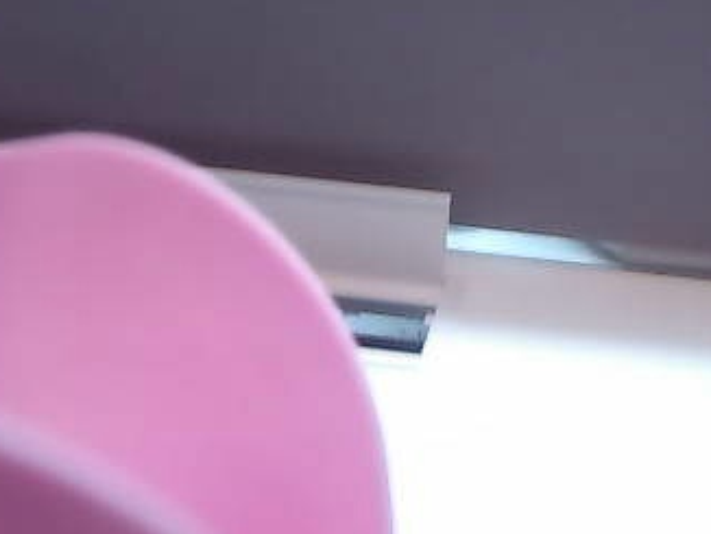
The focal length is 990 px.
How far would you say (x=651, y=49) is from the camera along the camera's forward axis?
21.58 inches

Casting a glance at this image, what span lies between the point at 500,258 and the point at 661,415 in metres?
0.197

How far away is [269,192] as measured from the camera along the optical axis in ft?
1.998

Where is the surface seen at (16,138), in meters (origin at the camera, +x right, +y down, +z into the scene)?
(-0.214, -0.081, 0.655)

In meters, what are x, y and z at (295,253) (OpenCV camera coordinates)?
(-0.037, -0.008, 0.616)

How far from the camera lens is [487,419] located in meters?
0.464

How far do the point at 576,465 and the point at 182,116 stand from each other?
1.094 ft

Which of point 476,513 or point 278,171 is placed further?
point 278,171

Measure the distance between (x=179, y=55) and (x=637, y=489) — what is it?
36.8 centimetres

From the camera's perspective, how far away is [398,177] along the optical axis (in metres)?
0.615

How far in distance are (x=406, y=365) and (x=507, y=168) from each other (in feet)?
0.515

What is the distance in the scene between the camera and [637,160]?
1.903 feet

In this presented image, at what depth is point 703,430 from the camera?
45.9 cm

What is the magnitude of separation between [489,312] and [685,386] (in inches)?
4.78

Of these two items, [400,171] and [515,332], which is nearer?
[515,332]

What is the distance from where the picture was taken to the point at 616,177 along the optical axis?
1.926ft

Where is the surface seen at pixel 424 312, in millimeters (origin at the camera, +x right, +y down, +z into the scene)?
(39, 26, 567)

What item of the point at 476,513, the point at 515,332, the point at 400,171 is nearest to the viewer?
the point at 476,513

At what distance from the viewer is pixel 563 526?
391 millimetres

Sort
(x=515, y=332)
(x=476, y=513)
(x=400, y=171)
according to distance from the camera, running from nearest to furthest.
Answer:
(x=476, y=513) → (x=515, y=332) → (x=400, y=171)

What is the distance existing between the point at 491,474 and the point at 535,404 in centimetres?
6.6

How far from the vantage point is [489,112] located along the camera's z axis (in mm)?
584
